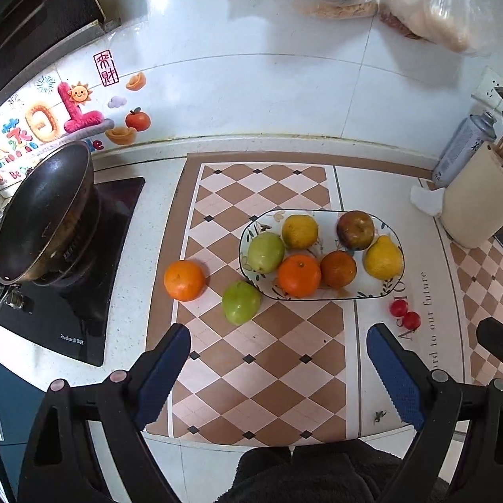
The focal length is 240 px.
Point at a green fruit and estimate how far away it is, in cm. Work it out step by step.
Pixel: (240, 302)
Edge pixels: (225, 317), (255, 287)
Size in pixels = sqrt((255 - 225)**2 + (317 - 287)**2) = 42 px
True size ~ 5.9 cm
Depth = focal length * true size / size in pixels = 240 * 5.9 / 42 = 33.7 cm
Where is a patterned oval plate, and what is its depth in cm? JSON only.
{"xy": [370, 292], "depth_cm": 36.2}
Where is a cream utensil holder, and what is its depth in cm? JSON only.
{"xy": [481, 197], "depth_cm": 32.6}
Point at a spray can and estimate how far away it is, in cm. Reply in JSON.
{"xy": [461, 147], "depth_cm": 37.9}
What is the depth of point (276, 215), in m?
0.410
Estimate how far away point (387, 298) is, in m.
0.379
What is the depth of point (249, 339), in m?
0.345
